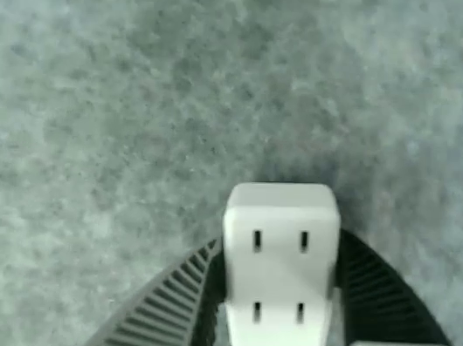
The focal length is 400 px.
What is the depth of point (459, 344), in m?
0.13
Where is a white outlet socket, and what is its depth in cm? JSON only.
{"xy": [281, 283], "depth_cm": 9.9}
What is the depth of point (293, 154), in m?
0.11
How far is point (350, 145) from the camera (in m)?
0.11
